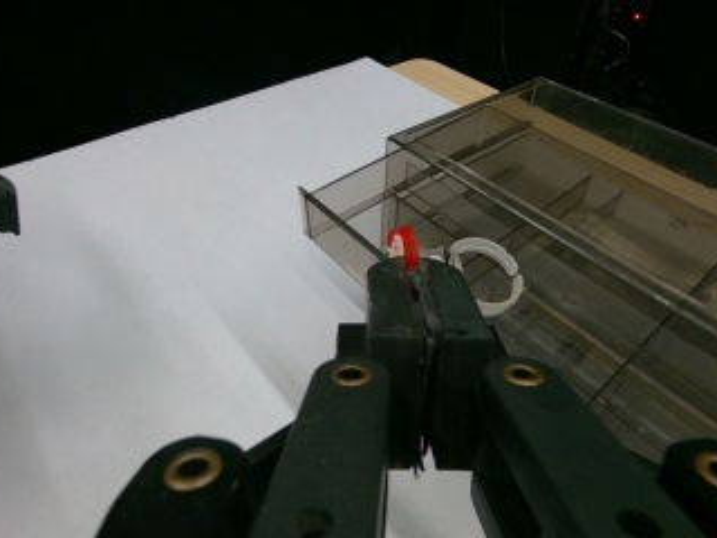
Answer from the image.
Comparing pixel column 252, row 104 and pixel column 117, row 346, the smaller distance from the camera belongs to pixel column 117, row 346.
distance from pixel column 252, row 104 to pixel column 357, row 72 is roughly 13.2 centimeters
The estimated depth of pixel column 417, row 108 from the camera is 48.9 centimeters.
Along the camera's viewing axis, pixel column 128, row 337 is 28.8 centimeters out.
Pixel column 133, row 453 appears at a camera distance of 23.8 centimeters.
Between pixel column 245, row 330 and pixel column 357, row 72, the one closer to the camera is pixel column 245, row 330.
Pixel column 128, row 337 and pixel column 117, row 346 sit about 0.8 centimeters from each other.
